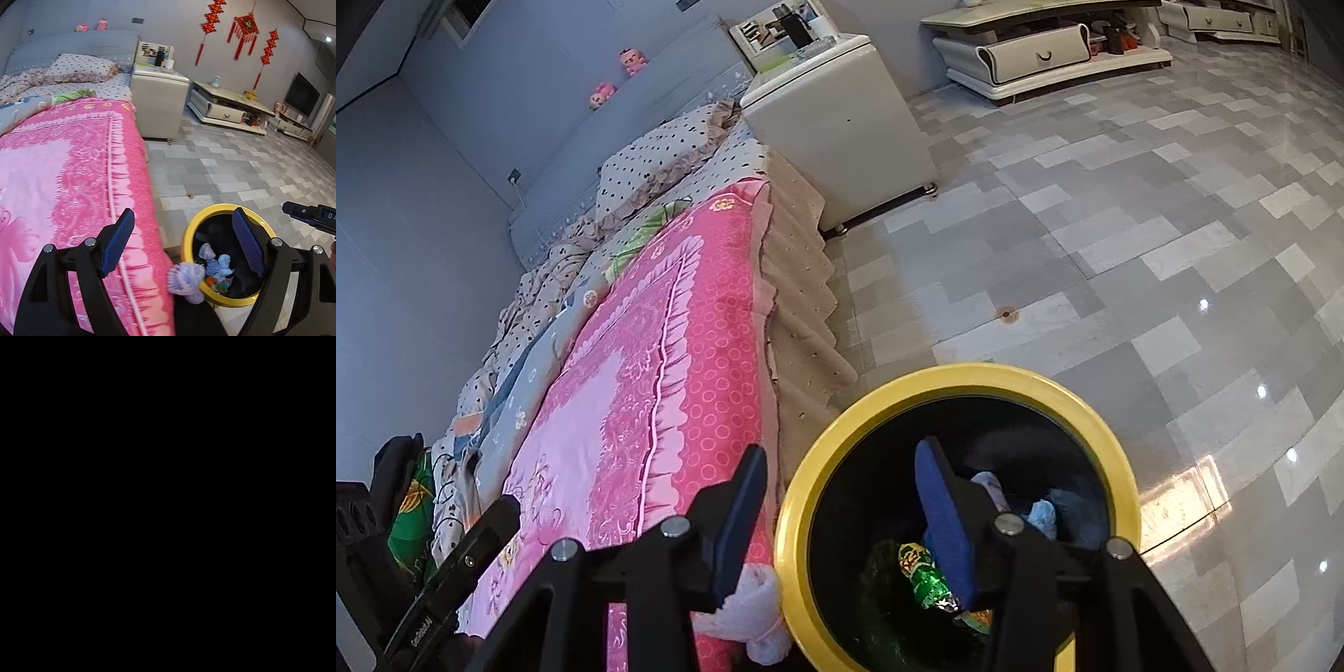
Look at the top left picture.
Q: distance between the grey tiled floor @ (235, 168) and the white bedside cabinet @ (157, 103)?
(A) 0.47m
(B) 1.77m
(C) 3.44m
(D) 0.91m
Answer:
D
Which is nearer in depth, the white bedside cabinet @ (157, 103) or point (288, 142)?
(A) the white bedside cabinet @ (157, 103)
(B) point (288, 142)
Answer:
A
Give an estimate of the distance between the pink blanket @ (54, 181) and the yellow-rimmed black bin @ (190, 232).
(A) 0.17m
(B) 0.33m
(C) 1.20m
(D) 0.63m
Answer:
B
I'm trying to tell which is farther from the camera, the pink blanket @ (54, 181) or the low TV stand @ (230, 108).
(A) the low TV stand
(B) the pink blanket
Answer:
A
